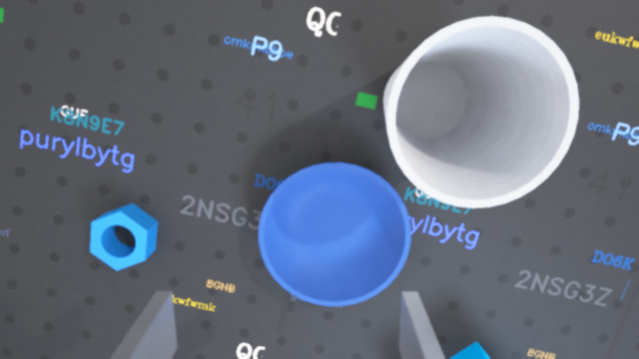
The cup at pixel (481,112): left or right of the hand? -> Right, I think.
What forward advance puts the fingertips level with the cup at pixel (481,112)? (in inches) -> 4.3 in along the approach axis.
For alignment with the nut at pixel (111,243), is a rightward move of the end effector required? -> No.
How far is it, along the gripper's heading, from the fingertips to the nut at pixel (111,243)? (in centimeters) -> Around 12.5 cm forward.
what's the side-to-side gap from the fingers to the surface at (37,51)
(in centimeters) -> About 14.8 cm left, I think.
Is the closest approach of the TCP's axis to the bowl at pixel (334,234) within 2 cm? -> No.
